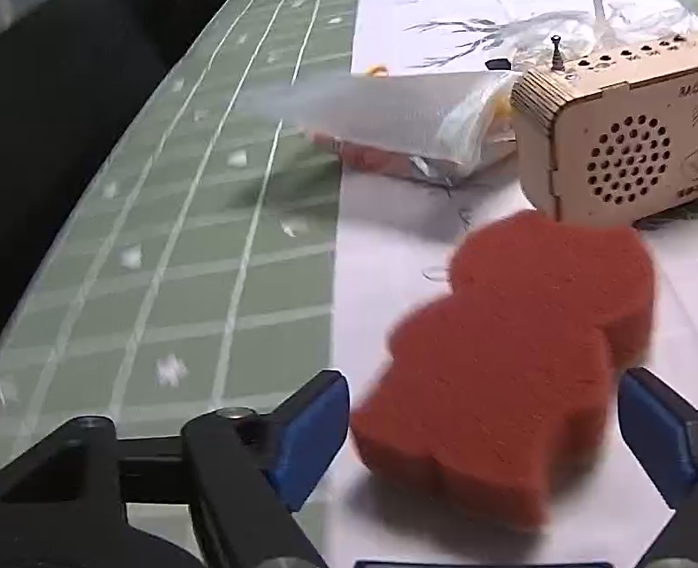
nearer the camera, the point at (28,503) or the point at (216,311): the point at (28,503)
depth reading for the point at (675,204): 10.8 in
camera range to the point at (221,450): 3.8 in
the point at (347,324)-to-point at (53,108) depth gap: 7.9 in
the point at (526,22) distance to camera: 20.6 in
